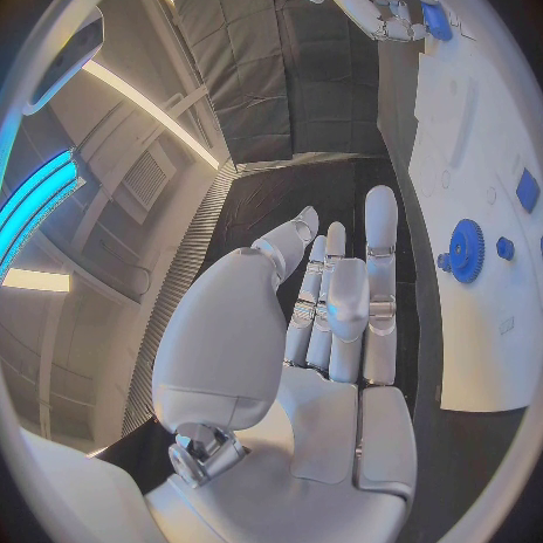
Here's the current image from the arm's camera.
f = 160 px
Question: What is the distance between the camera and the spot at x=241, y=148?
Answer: Somewhere near 118.2 cm.

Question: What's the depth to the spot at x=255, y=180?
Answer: 126.7 cm, roughly.

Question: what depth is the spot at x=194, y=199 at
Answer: Roughly 163.9 cm from the viewpoint.

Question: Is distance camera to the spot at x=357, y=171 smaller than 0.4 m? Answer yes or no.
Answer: no

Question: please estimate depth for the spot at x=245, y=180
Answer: Around 132.7 cm.

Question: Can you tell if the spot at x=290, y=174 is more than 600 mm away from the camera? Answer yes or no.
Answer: yes

